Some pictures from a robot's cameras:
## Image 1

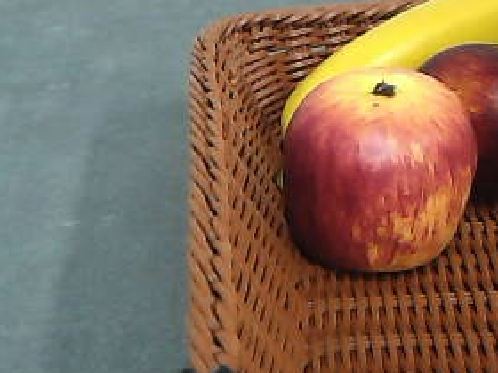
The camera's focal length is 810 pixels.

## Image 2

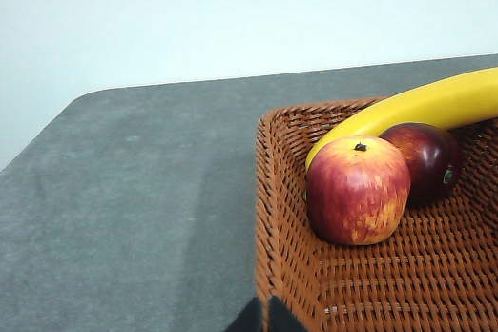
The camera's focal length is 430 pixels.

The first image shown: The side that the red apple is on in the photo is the right.
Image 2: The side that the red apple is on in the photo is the right.
